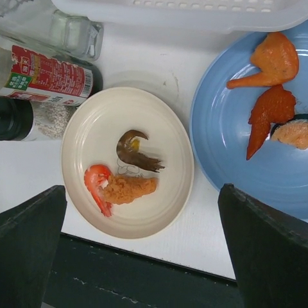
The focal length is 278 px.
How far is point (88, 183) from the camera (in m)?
0.399
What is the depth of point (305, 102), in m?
0.283
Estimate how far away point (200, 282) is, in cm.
35.4
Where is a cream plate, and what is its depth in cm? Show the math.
Location: (84, 138)
Edges: (127, 87), (127, 239)
Apparent size = 239 - 87 = 152 px
Physical size ≈ 19.9 cm
Depth = focal length * physical size / apparent size = 278 * 19.9 / 152 = 36.4 cm
